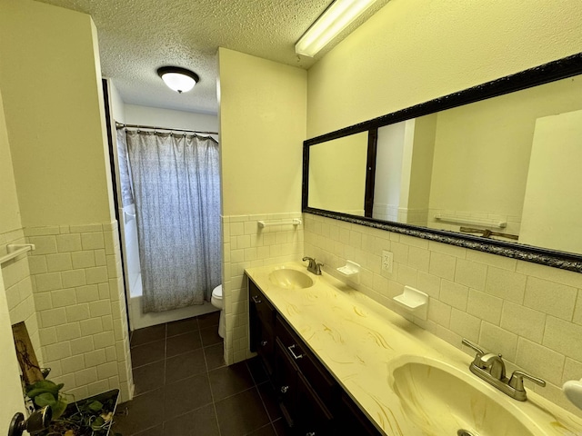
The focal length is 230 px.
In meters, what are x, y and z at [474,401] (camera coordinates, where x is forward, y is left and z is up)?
(0.83, -0.65, -0.65)

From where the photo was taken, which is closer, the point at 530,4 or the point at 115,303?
the point at 530,4

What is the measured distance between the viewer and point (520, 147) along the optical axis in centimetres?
82

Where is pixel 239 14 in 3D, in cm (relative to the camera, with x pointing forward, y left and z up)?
(132, 29, 114)

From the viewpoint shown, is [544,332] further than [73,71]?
No

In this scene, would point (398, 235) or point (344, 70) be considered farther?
point (344, 70)

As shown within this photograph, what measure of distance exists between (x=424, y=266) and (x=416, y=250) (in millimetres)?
82

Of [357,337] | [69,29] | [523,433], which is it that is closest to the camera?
[523,433]

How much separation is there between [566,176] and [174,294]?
2.96 m

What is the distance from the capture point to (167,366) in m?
1.93

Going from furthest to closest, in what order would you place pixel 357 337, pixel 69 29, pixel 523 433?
pixel 69 29, pixel 357 337, pixel 523 433

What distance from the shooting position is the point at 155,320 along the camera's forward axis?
2506mm

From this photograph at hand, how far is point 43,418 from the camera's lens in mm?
599

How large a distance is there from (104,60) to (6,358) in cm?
205

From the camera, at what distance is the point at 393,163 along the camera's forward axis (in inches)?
52.0

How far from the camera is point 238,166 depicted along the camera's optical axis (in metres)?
1.77

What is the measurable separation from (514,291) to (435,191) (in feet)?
1.59

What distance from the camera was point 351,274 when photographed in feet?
4.91

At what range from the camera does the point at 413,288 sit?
46.2 inches

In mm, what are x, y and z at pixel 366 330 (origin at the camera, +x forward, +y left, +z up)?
(1139, -368, -545)

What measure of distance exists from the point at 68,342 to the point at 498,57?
257 cm

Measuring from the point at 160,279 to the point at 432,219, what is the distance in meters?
2.54

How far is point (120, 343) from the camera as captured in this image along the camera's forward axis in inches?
61.6
